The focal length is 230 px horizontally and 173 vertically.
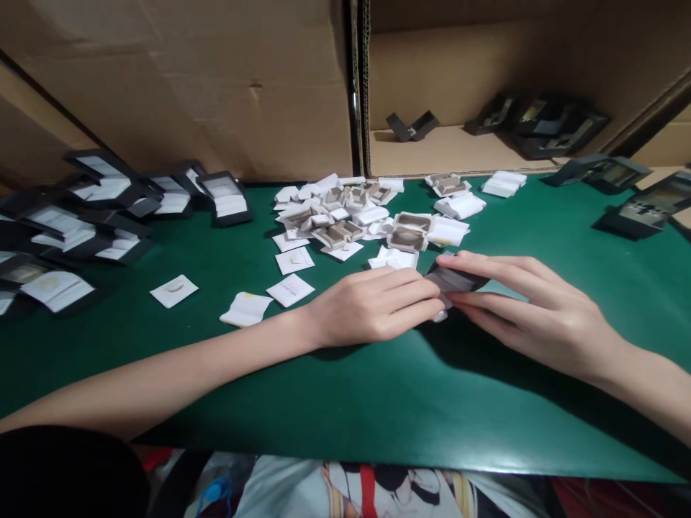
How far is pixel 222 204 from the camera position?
13.01 inches

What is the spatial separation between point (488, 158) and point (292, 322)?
59.93 inches

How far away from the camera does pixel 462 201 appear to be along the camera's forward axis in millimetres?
308

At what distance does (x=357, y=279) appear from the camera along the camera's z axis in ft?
0.61

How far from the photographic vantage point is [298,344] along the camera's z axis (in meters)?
0.19

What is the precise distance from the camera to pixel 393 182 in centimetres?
36.7

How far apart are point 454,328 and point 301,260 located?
0.19 m

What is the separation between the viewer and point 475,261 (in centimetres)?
17.3

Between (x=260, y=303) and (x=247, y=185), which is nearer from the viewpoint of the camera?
(x=260, y=303)

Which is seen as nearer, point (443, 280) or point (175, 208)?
point (443, 280)

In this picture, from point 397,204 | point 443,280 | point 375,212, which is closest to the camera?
point 443,280

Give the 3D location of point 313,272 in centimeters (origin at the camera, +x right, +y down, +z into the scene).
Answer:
(-3.8, 2.1, 27.1)

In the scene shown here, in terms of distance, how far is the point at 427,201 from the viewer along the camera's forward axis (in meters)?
0.34

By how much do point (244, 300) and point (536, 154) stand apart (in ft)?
1.74

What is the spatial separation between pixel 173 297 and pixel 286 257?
0.460 feet

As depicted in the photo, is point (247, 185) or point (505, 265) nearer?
point (505, 265)

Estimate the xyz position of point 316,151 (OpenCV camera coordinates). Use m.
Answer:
(-0.042, -0.206, 0.329)

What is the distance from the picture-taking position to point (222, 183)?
12.62 inches

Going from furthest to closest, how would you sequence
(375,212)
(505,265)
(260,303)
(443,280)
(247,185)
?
(247,185) > (375,212) > (260,303) > (443,280) > (505,265)

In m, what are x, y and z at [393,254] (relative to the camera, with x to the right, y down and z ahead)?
(0.059, -0.007, 0.279)

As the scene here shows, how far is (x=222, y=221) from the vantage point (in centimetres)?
32.0

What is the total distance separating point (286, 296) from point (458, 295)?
171 millimetres

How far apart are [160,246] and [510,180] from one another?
526 millimetres
